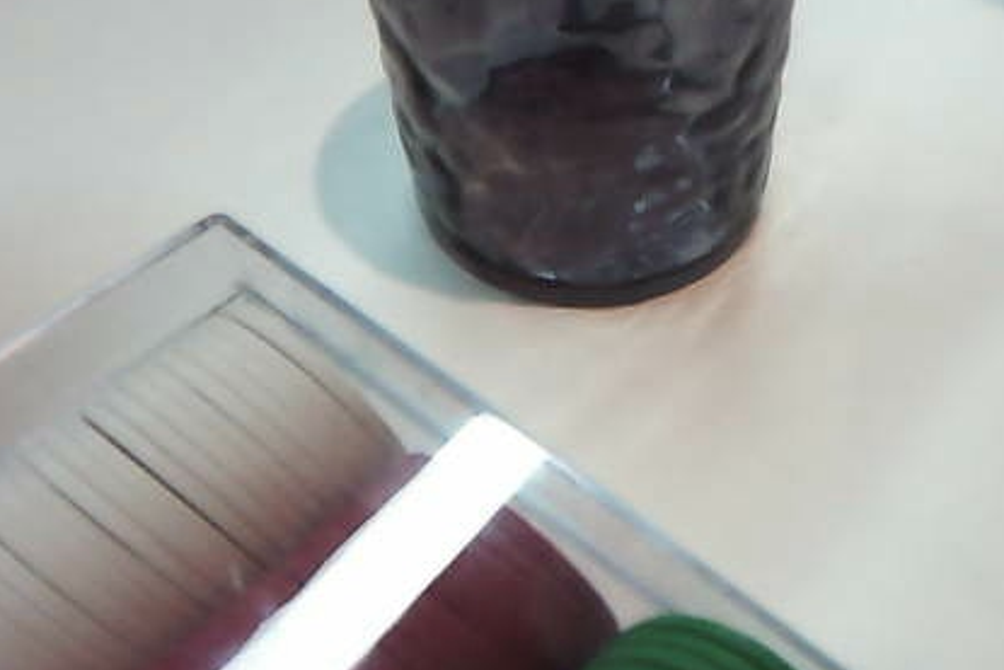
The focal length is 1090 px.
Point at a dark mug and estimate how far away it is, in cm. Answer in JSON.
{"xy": [576, 44], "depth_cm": 16.4}
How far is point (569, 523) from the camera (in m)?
0.176
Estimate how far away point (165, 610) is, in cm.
13.2
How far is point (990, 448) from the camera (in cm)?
19.0
